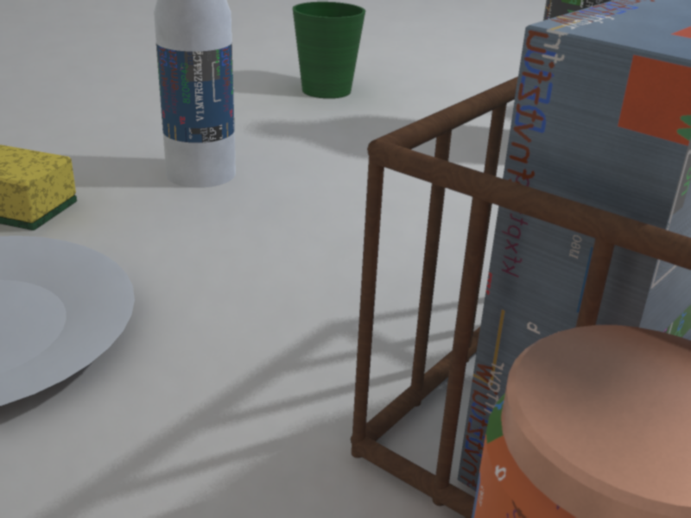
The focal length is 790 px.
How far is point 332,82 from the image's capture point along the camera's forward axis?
34.44 inches

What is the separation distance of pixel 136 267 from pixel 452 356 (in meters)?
0.291

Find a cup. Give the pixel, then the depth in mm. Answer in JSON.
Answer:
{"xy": [327, 47], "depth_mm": 849}

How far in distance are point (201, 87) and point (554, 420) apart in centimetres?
48.4

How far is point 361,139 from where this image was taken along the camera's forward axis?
781mm

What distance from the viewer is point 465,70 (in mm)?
1007

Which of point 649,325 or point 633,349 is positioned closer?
point 633,349

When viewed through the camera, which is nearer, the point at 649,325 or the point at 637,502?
the point at 637,502

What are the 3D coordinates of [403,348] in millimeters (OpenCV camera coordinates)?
(35, 54, 480)

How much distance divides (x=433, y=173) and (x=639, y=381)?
113 mm

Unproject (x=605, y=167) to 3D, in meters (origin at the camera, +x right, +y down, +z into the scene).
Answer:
(0.091, -0.032, 0.277)

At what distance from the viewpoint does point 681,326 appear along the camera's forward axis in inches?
13.50

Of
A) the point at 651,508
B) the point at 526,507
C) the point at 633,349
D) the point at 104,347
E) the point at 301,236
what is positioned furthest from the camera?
the point at 301,236

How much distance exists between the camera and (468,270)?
30.9cm

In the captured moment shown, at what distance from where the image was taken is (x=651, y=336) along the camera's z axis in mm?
245

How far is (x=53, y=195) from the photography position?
60.4 centimetres

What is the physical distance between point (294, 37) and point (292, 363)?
75.2 cm

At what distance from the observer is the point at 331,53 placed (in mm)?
854
